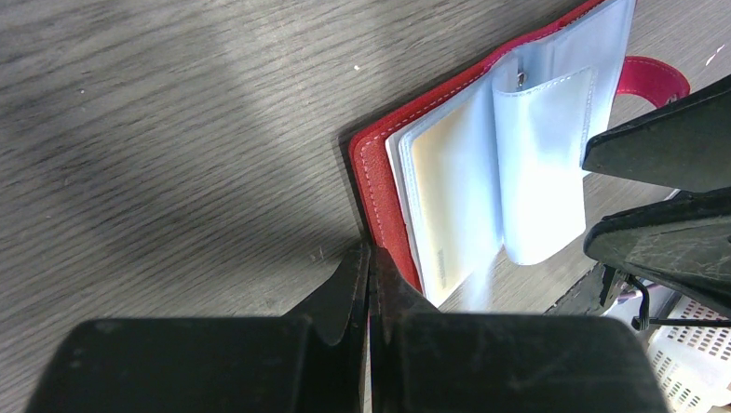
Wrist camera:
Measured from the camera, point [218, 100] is 4 in away.
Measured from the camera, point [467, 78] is 5 in away.
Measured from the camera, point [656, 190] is 14 in away.
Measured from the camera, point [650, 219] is 4 in away.
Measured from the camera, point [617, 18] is 7 in away.
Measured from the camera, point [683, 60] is 10 in away.
